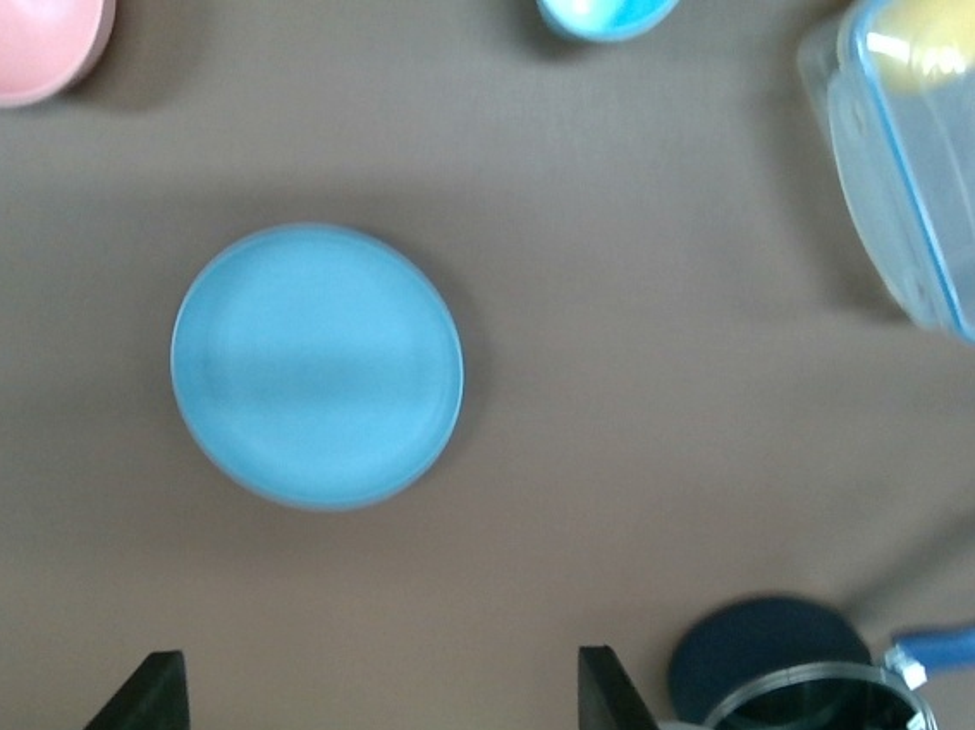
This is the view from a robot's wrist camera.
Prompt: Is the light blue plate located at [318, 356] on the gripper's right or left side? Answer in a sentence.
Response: In this image, the light blue plate located at [318, 356] sits on the gripper's left.

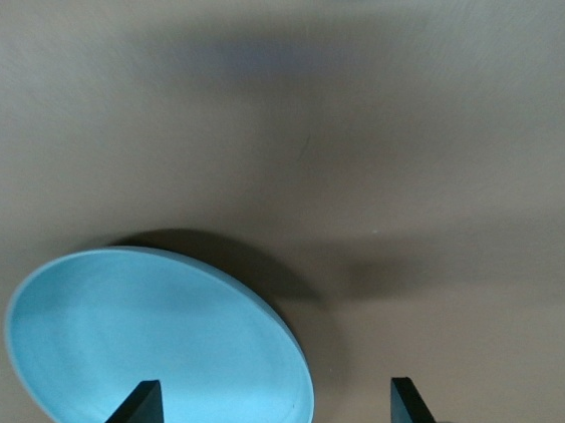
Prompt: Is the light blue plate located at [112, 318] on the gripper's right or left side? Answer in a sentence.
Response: In this image, the light blue plate located at [112, 318] sits on the gripper's left.

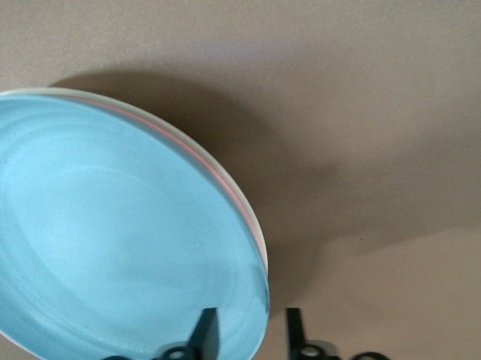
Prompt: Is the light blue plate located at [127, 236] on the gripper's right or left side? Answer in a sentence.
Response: In this image, the light blue plate located at [127, 236] sits on the gripper's left.

